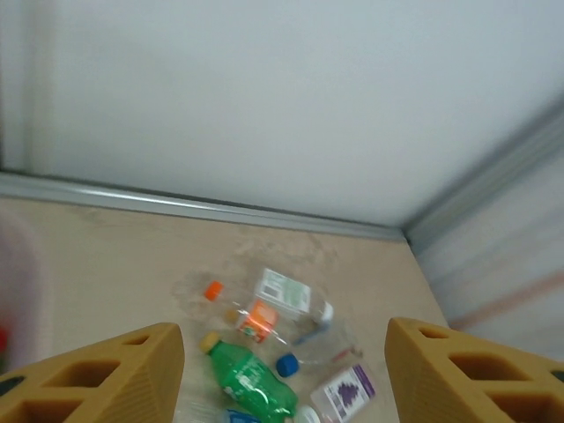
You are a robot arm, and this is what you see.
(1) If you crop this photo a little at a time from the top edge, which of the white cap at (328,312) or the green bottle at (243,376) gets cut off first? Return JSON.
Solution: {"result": "the white cap"}
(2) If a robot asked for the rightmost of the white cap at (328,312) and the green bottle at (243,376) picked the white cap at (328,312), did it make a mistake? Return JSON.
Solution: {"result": "no"}
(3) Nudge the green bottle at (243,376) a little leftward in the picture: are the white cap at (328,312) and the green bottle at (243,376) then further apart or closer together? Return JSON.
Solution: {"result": "further apart"}
